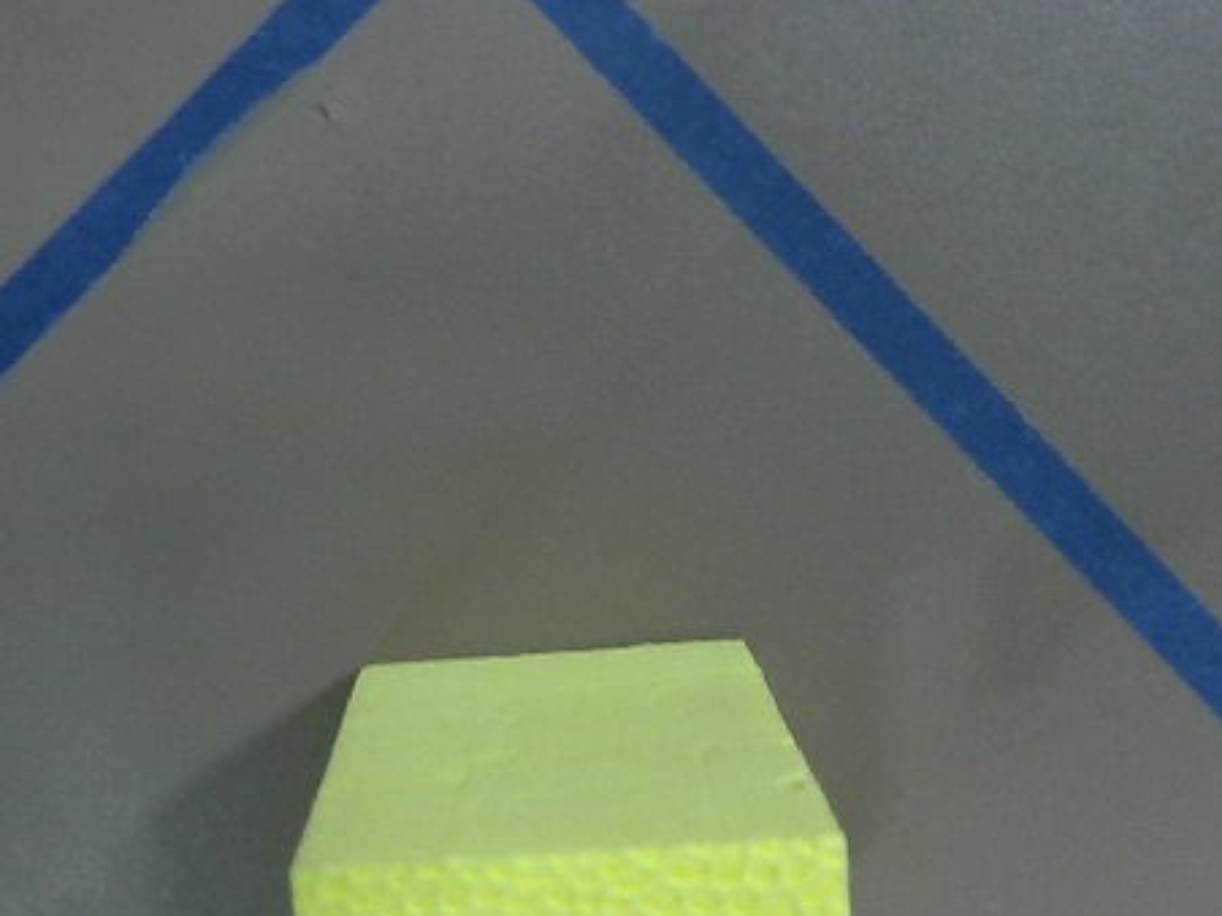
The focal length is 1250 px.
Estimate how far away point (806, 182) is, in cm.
18.5
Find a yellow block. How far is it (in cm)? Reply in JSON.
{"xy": [567, 833], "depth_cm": 13.8}
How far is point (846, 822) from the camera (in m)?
0.197
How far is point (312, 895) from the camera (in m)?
0.135
